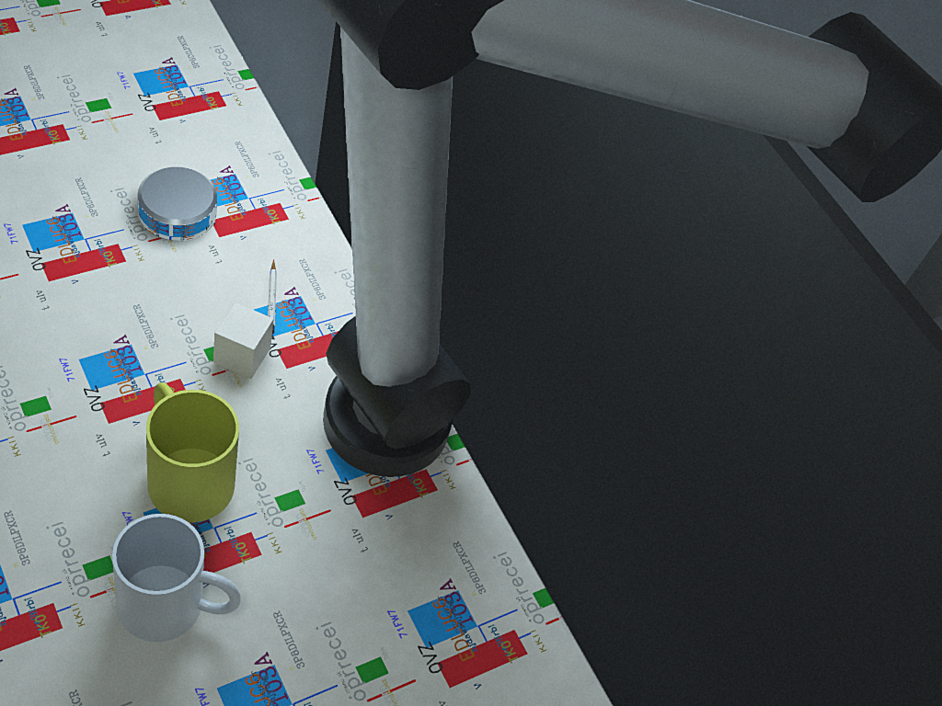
Estimate how far from the lens the mug located at (160, 567) is. Tell me briefly. Answer: Around 1.21 meters.
is the spot at (554, 557) nearer to camera compared to the pencil located at (272, 294) Answer: No.
Estimate the camera's range to the can located at (177, 203). Tell me briefly. Answer: Roughly 1.42 meters.
What is the depth value of the spot at (47, 672)? Tell me briefly. Answer: Somewhere near 1.13 meters.
How far away from the viewer does the spot at (504, 644) sit? Tell me briefly. Answer: It's about 1.23 meters away.
